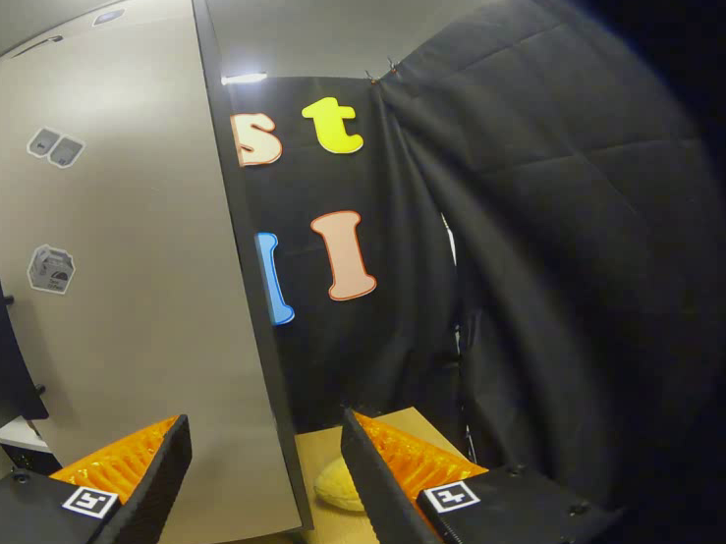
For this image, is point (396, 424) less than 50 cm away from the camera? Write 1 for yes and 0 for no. 0
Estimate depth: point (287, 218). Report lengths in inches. 36.7 in
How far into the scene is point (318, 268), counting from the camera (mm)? 966 mm
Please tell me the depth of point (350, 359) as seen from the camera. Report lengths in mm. 996 mm
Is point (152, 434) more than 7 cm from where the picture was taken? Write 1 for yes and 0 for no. 1
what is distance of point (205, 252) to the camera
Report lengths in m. 0.238 m
